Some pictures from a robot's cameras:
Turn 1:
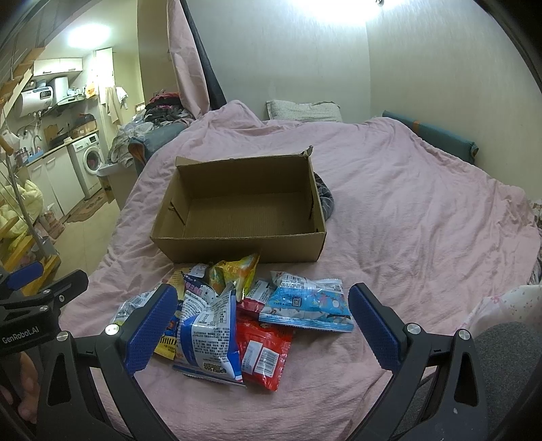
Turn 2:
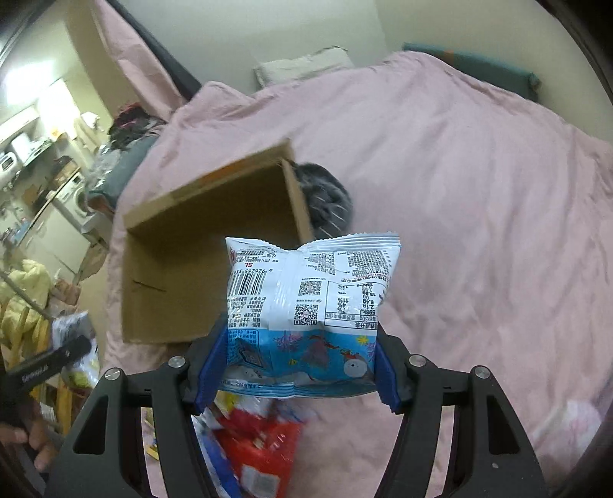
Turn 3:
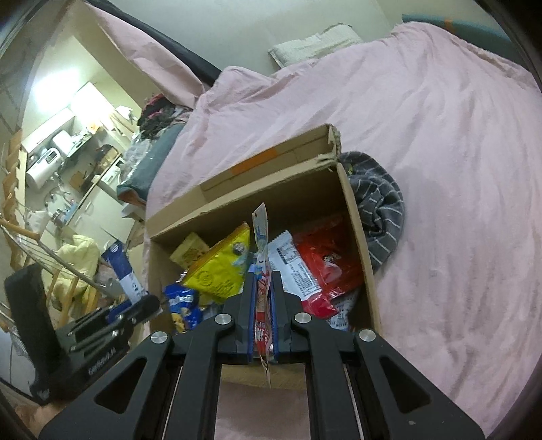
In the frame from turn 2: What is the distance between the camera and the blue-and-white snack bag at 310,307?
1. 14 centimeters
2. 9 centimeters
2. 9 centimeters
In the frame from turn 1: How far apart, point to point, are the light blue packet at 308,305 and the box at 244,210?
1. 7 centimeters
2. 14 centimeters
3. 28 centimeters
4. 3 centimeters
3. 28 centimeters
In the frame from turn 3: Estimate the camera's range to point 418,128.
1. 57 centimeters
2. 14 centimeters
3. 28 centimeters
3. 28 centimeters
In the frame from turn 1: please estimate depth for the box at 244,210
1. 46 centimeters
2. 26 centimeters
1. 46 centimeters
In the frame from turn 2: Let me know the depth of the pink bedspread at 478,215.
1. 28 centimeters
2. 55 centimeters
1. 28 centimeters
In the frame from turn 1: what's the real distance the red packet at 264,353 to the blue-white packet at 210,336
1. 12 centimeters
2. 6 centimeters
2. 6 centimeters
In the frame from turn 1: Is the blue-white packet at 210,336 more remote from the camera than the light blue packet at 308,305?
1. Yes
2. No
2. No
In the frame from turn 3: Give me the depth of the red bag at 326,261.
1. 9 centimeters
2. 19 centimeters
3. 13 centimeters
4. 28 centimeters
2. 19 centimeters
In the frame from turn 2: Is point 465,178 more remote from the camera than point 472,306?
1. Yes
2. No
1. Yes
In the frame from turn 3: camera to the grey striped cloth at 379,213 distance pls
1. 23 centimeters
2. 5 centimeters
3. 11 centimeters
1. 23 centimeters
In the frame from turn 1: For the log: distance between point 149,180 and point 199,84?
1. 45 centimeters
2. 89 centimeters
2. 89 centimeters
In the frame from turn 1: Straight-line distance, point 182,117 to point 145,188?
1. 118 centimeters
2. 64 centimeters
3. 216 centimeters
2. 64 centimeters
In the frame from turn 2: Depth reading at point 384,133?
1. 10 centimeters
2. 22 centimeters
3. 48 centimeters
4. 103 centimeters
3. 48 centimeters
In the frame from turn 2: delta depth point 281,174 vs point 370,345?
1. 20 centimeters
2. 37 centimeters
1. 20 centimeters
